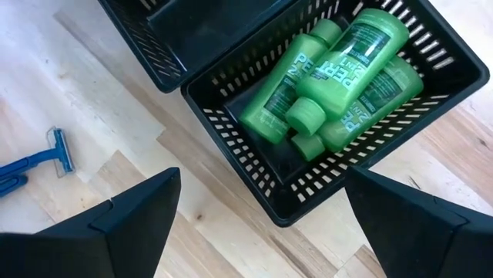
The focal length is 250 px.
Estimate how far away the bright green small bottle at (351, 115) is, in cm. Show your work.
Real span ≈ 9.6 cm
Edges: (302, 153), (413, 70)
Span in the image = sqrt((413 - 302)^2 + (153 - 70)^2) = 139 px
Depth = focal length * real span / span in the image = 250 * 9.6 / 139 = 17.3 cm
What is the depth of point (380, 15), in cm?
16.1
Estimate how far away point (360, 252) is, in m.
0.197
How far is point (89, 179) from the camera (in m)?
0.221
